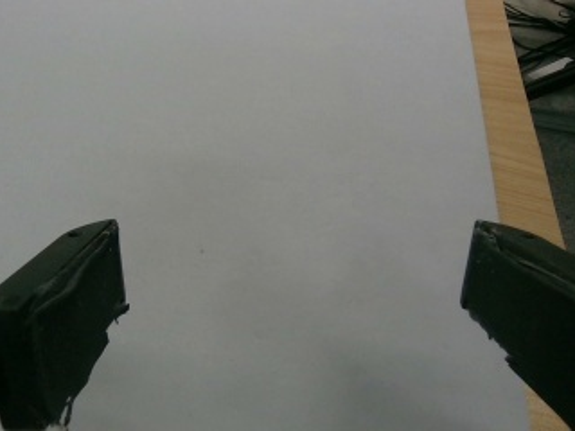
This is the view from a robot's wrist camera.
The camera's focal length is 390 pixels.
Straight-line distance, point 471,277 to the matte white counter located at 238,135: 125 millimetres.
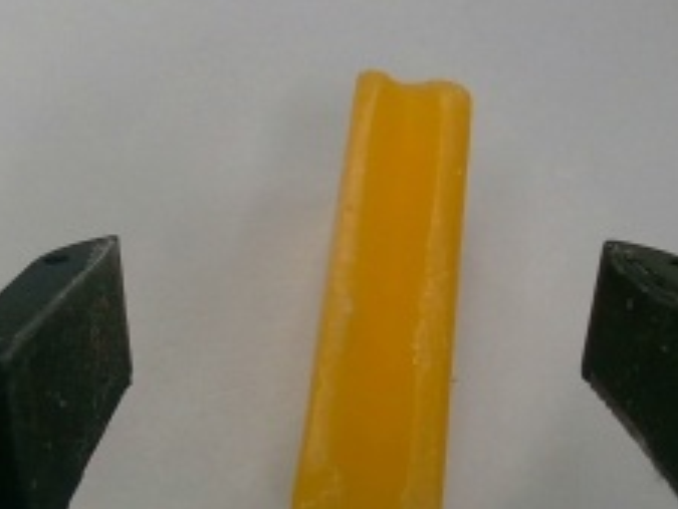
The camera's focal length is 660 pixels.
Straight-line distance, the long yellow-orange bar located at 396,308 to point 634,28: 185 millimetres.
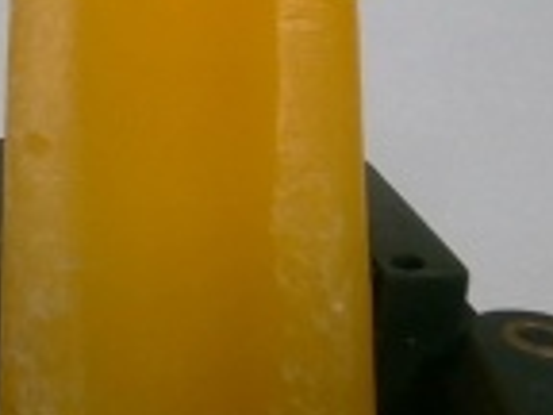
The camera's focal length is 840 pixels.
Straight-line distance, point 163,40 to point 174,320: 25 millimetres.
